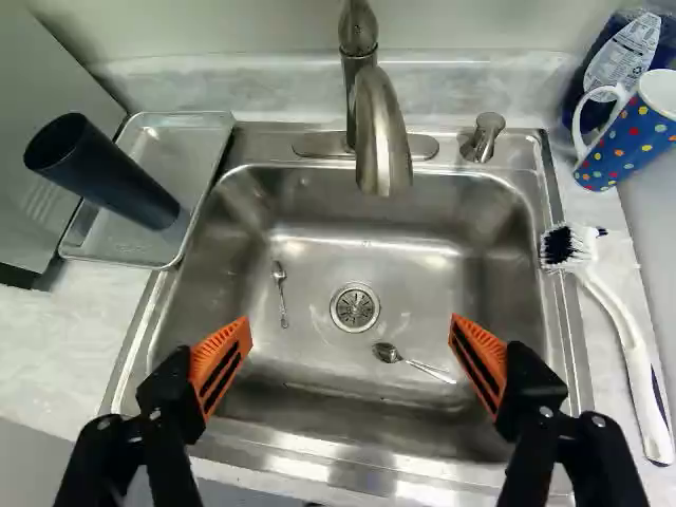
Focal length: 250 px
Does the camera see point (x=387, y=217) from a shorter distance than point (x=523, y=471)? no
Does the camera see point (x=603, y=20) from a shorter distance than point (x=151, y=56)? yes
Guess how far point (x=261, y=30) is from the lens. approximately 39.7 centimetres
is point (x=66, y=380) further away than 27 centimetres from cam yes
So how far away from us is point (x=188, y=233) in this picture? approximately 39.4 centimetres
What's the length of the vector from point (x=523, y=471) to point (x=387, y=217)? approximately 50.0 centimetres
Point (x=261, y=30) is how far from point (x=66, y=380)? approximately 61.4 centimetres
